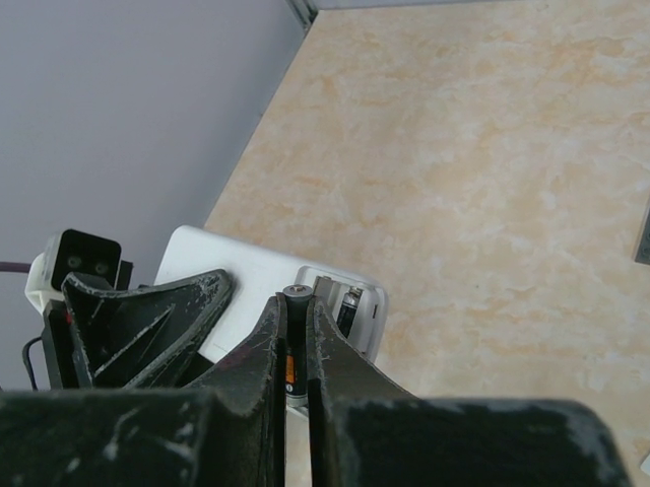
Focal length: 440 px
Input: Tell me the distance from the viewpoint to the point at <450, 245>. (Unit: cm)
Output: 50.1 centimetres
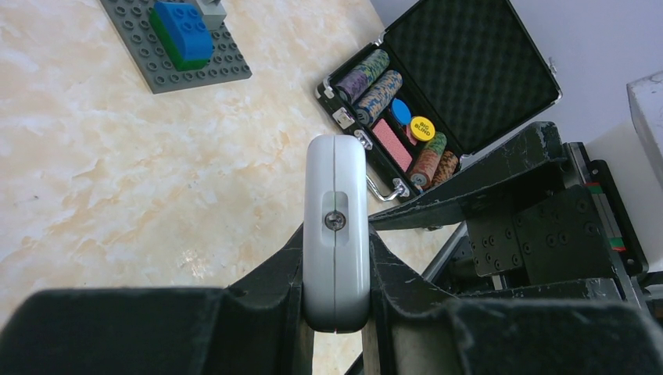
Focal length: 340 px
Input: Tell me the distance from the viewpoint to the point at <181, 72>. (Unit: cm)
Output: 36.4 centimetres
